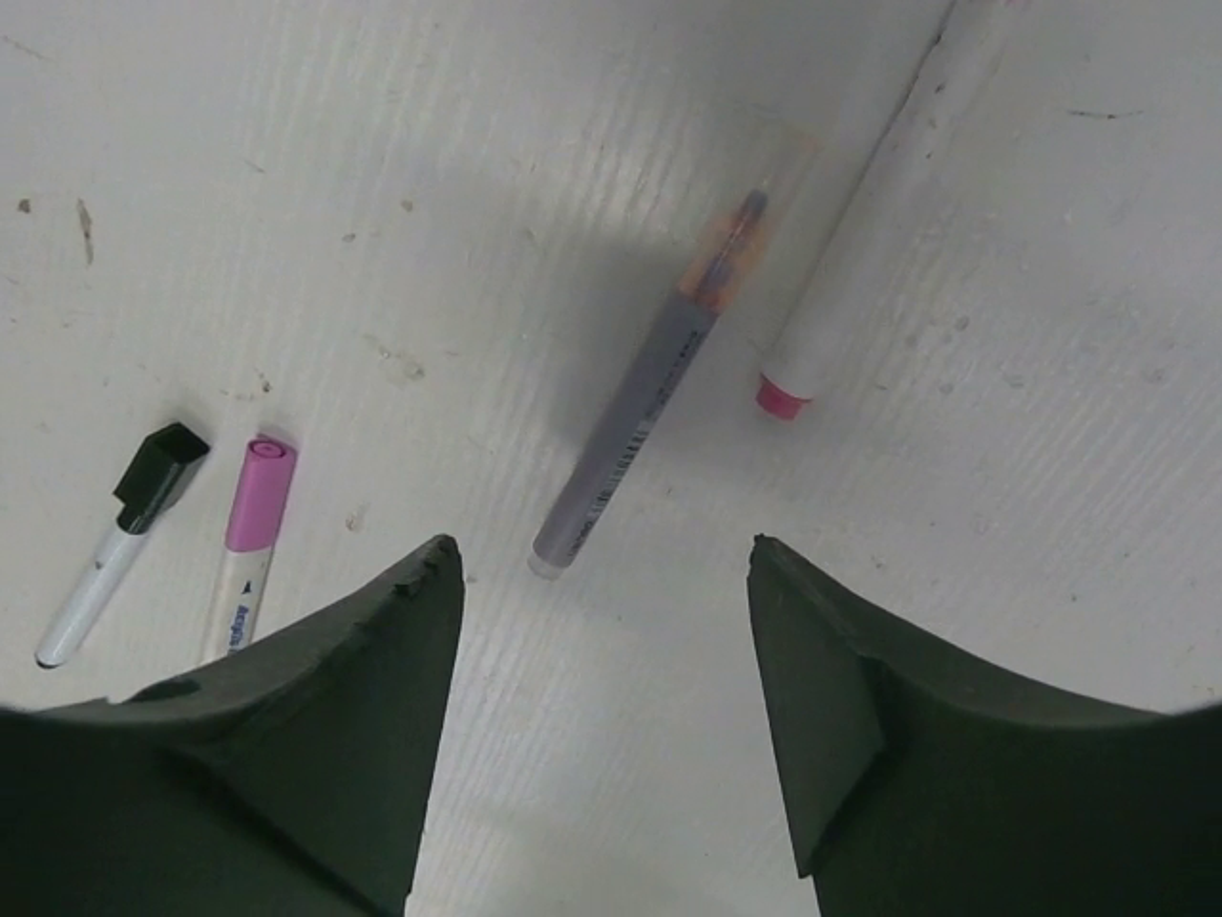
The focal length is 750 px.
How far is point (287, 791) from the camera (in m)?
0.067
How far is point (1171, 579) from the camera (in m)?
0.176
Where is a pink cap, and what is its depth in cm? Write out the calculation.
Location: (260, 497)
Edge pixels: (248, 551), (275, 439)
Size in the image = √((275 − 248)² + (551 − 439)²) = 115 px
Real size ≈ 3.2 cm
Distance from the camera = focal length × real size / size in the image = 750 × 3.2 / 115 = 20.9 cm
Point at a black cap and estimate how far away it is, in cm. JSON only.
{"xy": [167, 459], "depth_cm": 19.2}
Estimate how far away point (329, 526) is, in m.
0.207
